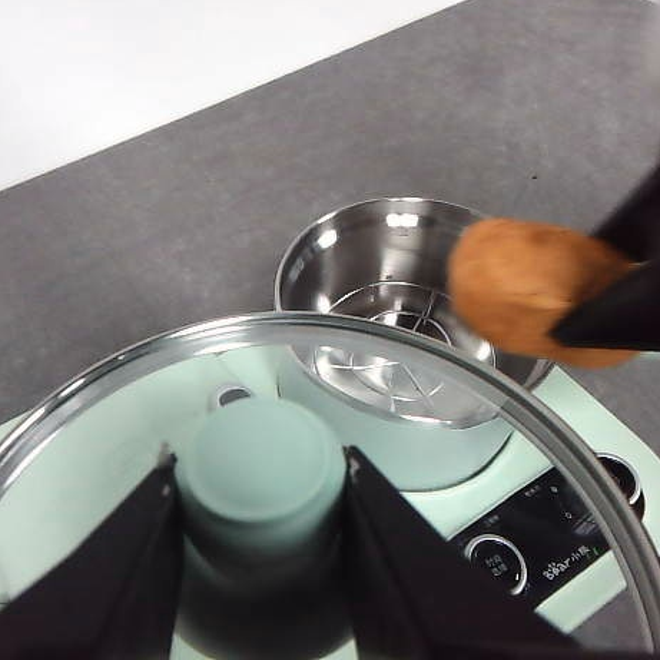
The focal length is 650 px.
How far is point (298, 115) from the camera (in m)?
0.694
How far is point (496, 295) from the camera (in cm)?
23.4
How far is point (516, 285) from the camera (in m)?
0.230
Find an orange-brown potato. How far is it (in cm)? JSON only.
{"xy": [518, 274], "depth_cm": 23.1}
